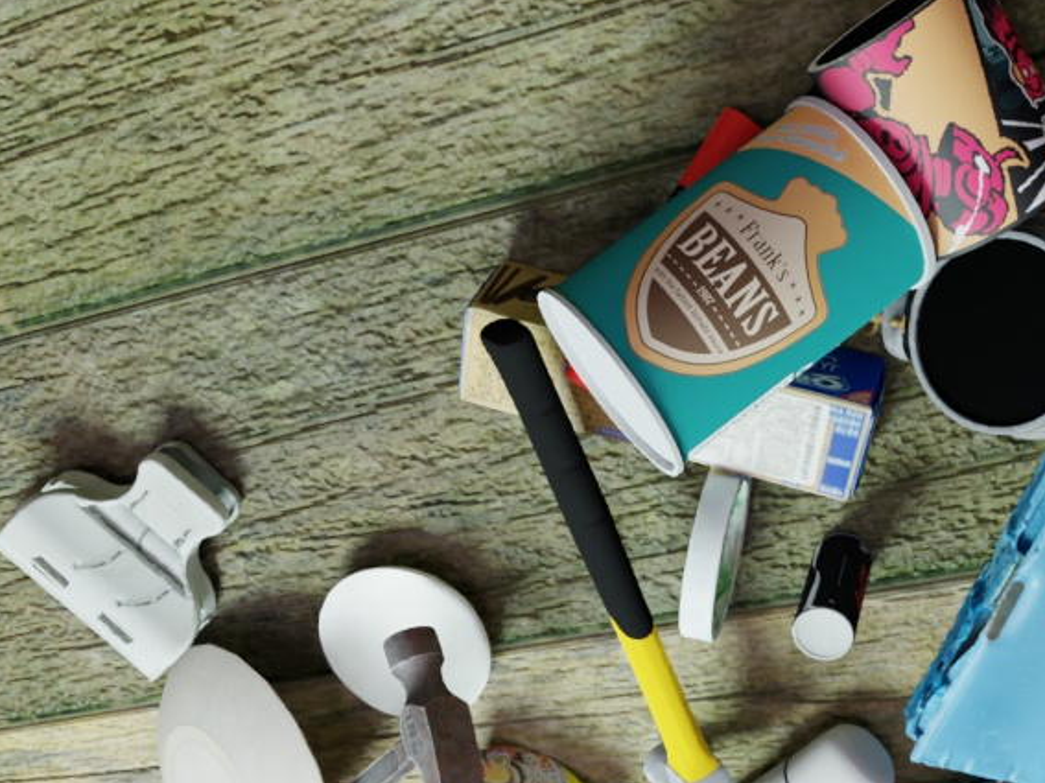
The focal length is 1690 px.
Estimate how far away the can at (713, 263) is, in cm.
74.7
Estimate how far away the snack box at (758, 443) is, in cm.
84.5
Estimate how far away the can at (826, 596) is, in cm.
87.0
